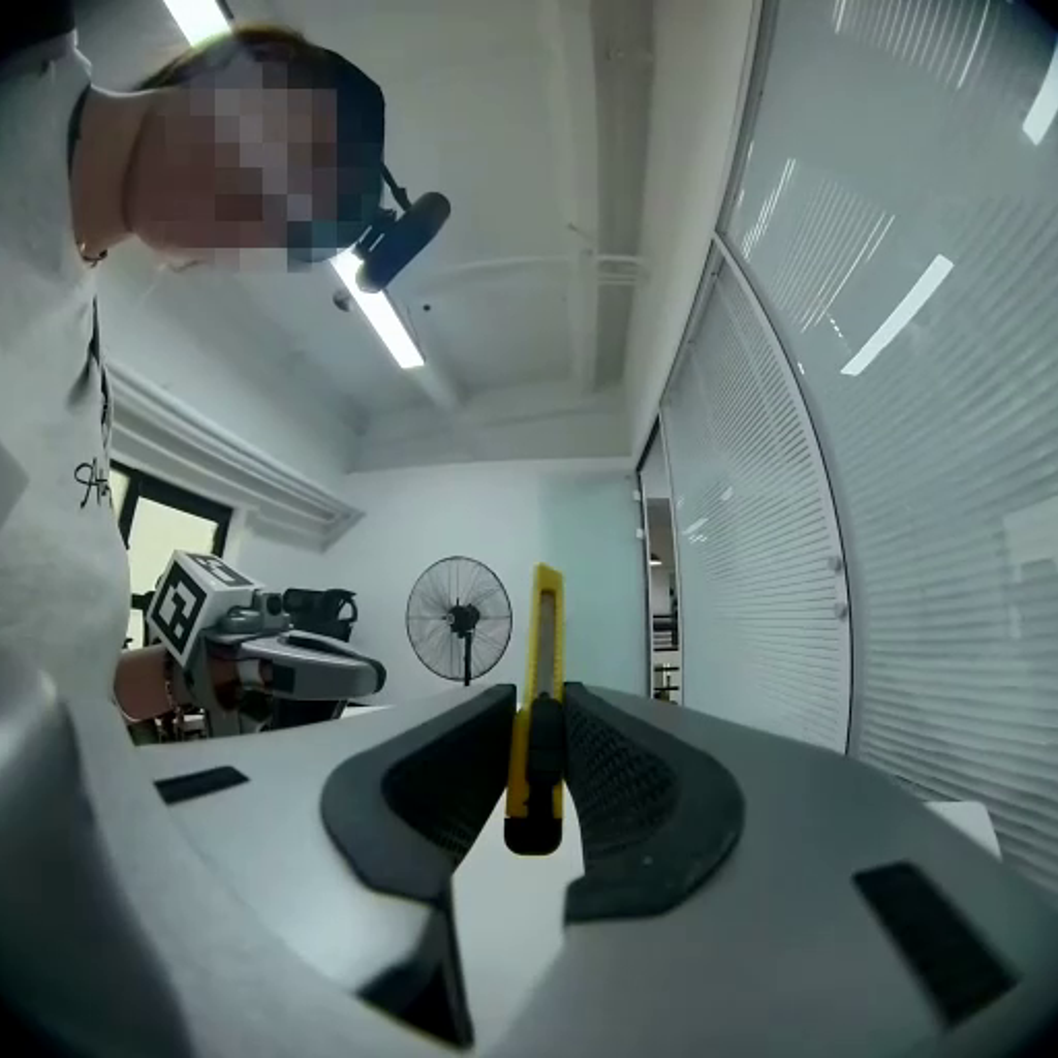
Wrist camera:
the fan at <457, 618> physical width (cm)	72.5
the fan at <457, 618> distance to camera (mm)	1916
